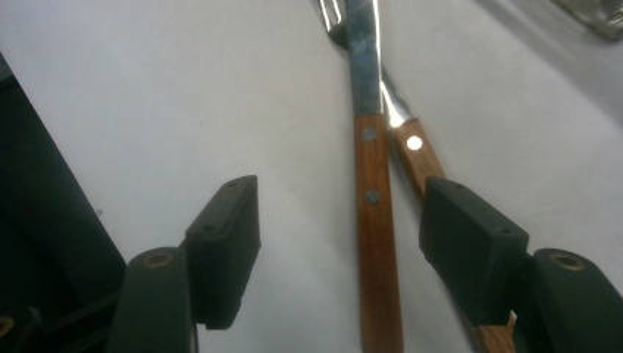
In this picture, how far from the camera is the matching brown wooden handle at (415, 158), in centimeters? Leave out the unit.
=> 14.0
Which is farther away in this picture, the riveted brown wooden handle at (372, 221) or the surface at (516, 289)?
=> riveted brown wooden handle at (372, 221)
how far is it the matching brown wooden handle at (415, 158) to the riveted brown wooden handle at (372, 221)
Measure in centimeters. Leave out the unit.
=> 3.4
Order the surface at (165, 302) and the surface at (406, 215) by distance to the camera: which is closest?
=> surface at (165, 302)
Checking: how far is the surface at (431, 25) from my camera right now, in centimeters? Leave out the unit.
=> 15.9
